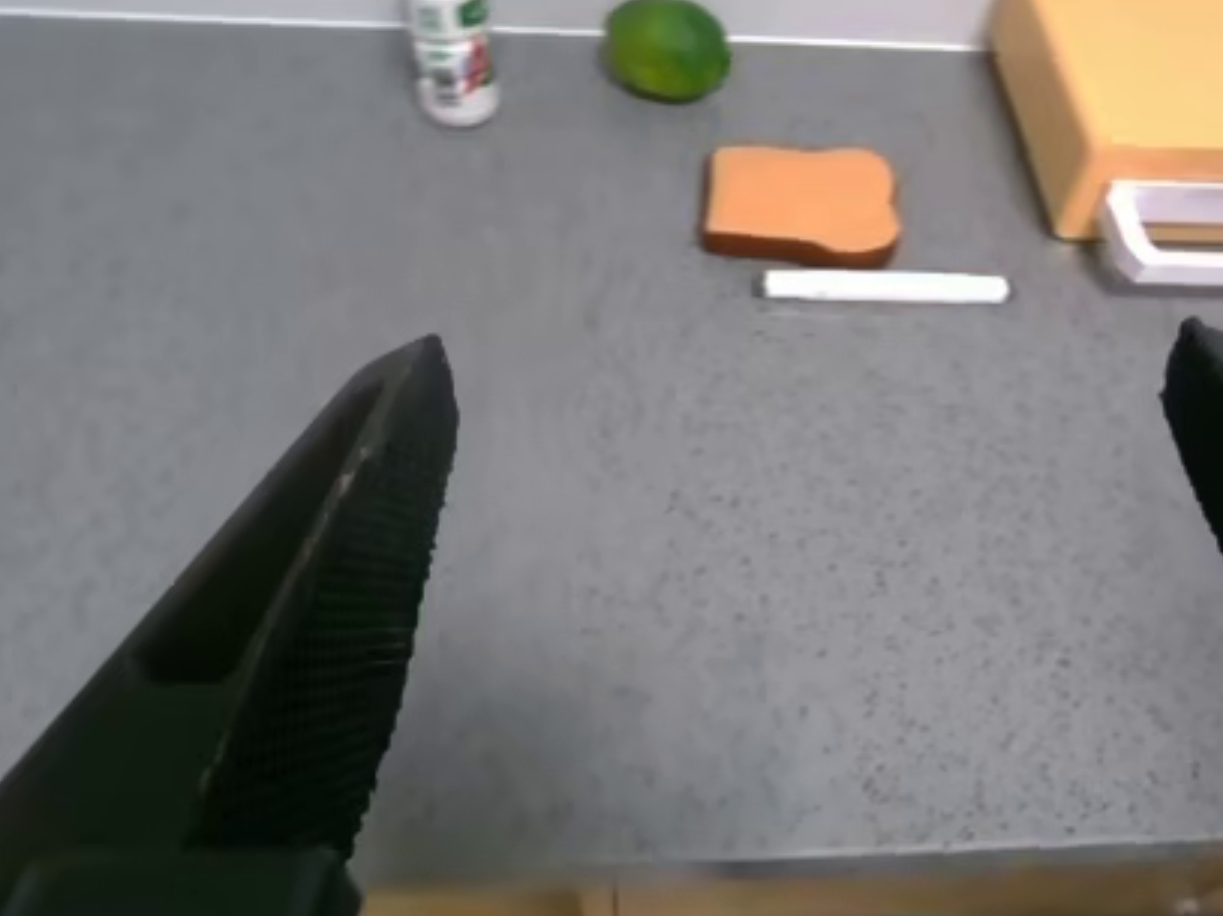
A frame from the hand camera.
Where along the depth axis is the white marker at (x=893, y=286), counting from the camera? 56 centimetres.
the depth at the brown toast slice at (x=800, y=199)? 58 centimetres.
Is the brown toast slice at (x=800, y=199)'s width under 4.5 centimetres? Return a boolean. False
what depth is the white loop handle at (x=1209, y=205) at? 58 centimetres.
